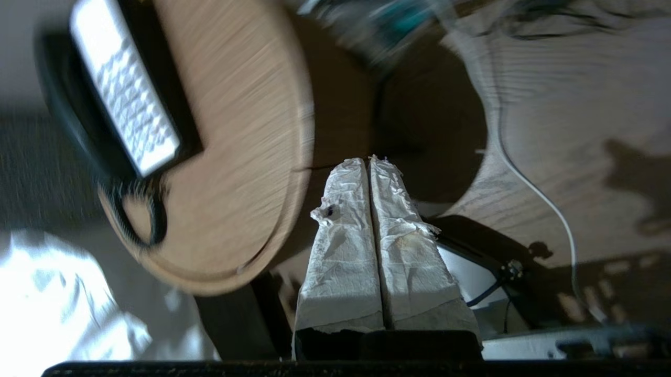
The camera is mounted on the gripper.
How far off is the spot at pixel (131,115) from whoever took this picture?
383 mm.
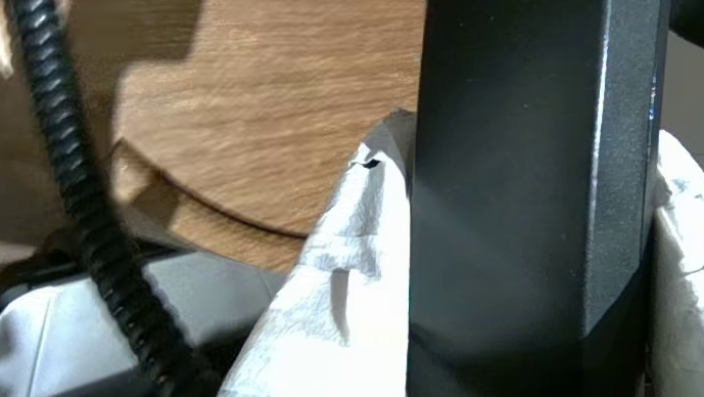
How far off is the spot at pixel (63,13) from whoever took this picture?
269 mm.
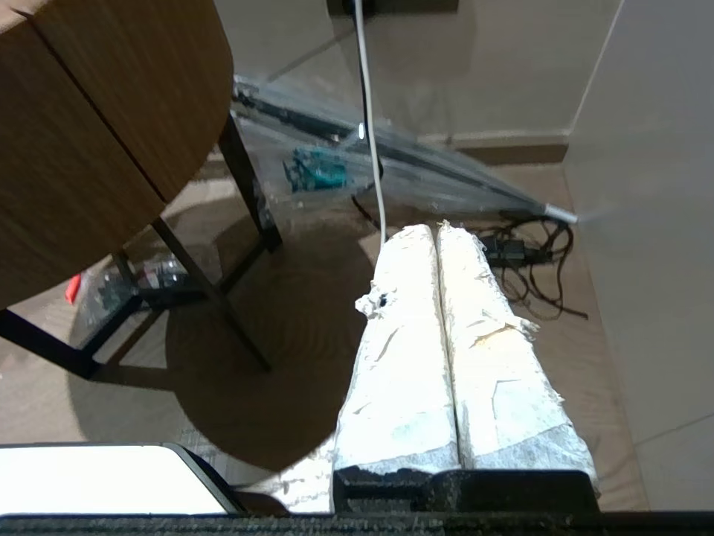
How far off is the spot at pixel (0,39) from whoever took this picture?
232 mm.
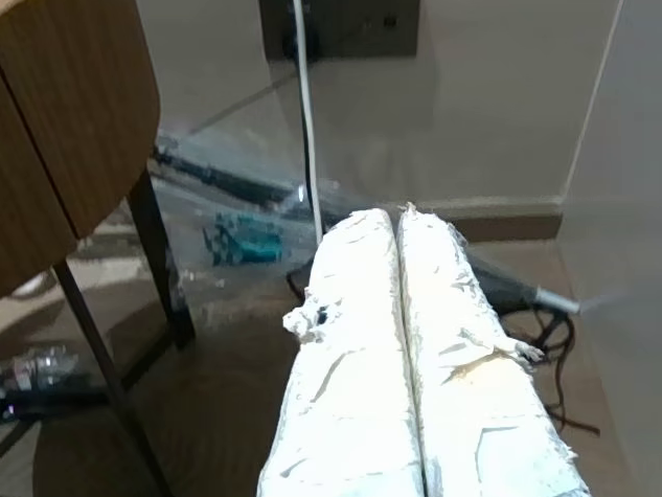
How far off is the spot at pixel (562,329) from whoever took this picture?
884 mm.
